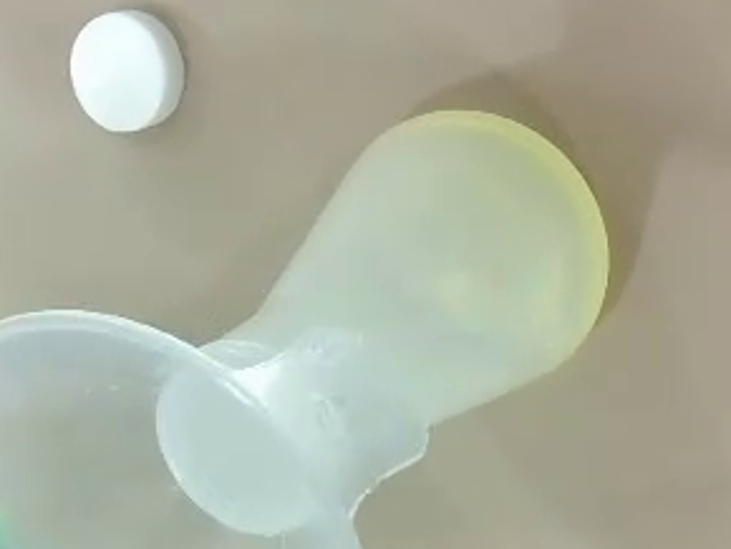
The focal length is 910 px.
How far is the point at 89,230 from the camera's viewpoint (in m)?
0.432

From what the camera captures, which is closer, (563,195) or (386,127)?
(563,195)

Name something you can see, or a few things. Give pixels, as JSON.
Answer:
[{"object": "flask", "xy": [454, 285]}]

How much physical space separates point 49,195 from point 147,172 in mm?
68

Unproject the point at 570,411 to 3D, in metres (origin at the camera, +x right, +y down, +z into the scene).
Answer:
(0.081, 0.052, 0.350)

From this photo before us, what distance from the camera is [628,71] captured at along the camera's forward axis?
0.302 metres

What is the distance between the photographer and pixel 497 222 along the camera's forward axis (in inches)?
11.42

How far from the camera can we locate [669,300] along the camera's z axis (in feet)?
1.049

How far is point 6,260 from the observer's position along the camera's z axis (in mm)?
466

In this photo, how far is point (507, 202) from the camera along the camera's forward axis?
29.5cm

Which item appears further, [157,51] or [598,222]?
[157,51]

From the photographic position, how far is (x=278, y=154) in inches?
14.70

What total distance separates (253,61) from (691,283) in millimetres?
191

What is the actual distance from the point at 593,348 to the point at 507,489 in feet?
0.248

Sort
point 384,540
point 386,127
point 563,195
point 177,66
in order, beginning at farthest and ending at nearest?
point 384,540
point 177,66
point 386,127
point 563,195

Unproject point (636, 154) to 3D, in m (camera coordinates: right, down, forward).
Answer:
(0.095, -0.043, 0.310)

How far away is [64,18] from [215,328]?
0.162 meters

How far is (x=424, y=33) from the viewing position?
33.0 centimetres
